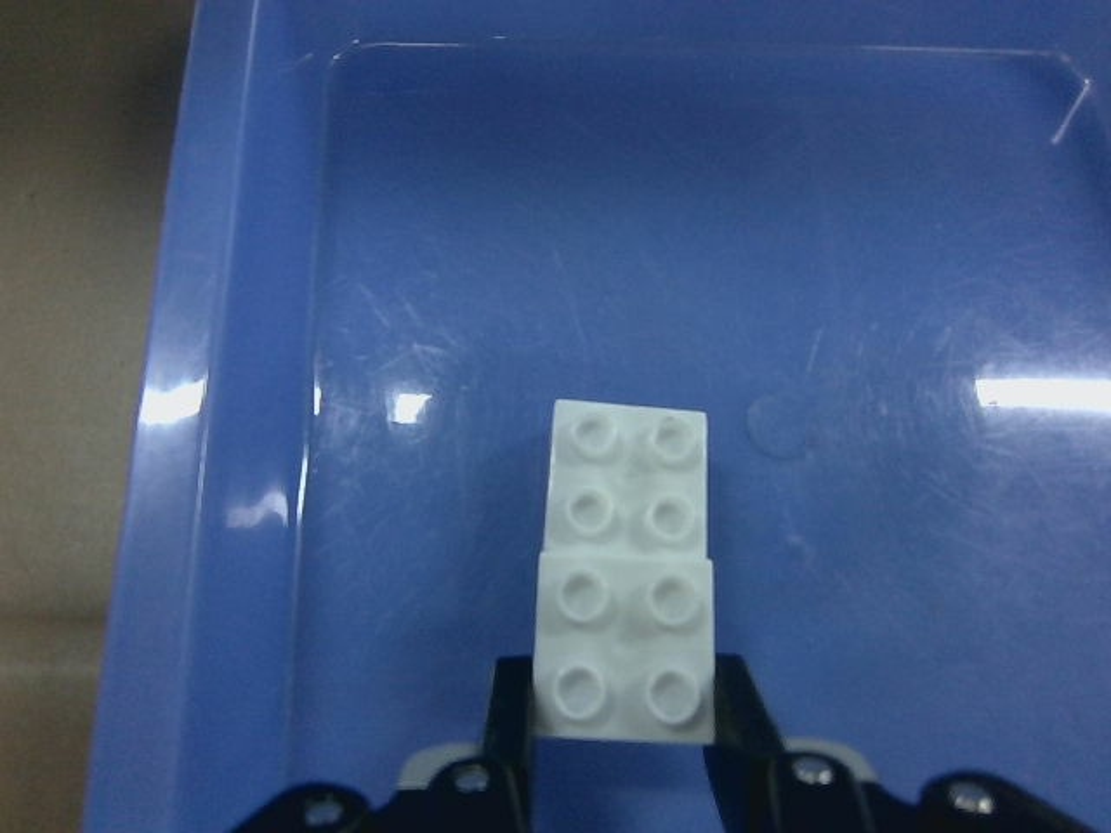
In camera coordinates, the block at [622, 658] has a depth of 14.3 centimeters.
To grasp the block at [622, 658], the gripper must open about 3.2 centimeters.
